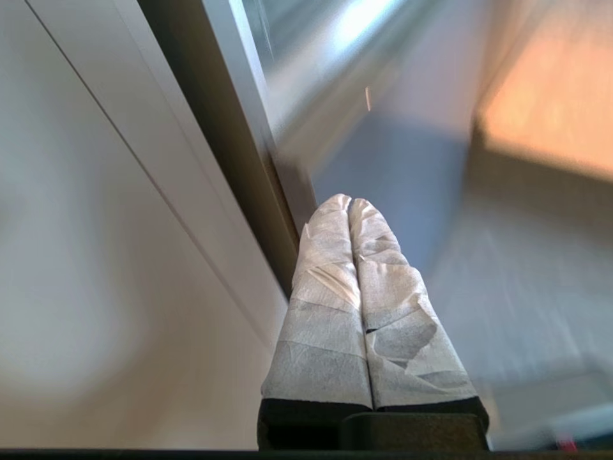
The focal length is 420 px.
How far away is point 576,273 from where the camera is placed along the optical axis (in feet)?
3.873

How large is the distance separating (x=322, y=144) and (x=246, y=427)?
50.9 cm

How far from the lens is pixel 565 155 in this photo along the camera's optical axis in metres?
1.442

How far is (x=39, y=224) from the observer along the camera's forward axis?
29.5cm

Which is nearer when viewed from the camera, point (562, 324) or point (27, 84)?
point (27, 84)

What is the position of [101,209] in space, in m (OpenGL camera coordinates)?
(-0.162, 0.017, -0.332)

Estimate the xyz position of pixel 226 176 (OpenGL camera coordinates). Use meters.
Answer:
(-0.088, 0.059, -0.462)

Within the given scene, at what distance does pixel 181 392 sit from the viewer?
0.509 m

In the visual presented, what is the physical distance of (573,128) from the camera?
1.508 m

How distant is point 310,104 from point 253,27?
0.122 metres

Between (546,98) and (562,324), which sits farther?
(546,98)

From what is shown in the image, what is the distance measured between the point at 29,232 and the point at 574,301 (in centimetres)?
127.0

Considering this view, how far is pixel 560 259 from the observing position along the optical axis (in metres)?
1.214

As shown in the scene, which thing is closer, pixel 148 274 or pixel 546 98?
pixel 148 274

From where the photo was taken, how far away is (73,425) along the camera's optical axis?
38.0 centimetres

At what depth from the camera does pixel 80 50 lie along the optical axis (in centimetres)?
28.0

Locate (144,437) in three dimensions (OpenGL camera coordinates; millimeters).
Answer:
(-186, -238, -477)

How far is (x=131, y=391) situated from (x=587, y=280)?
1.218 meters

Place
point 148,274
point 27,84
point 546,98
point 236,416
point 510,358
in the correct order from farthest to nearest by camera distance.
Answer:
point 546,98
point 510,358
point 236,416
point 148,274
point 27,84

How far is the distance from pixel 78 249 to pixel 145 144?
0.326 feet

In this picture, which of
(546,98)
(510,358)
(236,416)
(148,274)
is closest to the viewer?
(148,274)

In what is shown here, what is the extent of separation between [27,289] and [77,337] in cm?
6.9

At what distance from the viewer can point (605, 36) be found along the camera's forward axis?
5.878 feet
